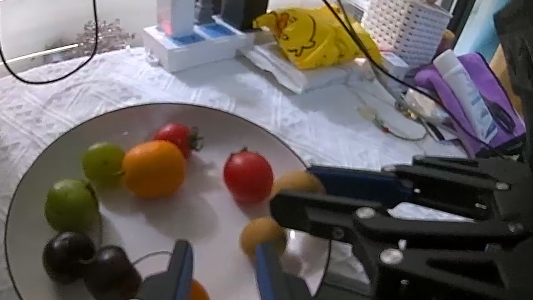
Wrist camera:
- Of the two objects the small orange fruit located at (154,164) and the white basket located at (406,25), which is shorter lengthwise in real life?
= small orange fruit
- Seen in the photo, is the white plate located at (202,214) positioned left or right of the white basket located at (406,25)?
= left
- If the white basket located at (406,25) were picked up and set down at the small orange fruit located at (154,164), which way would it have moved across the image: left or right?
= left
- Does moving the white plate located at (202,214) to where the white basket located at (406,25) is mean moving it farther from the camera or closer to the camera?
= farther
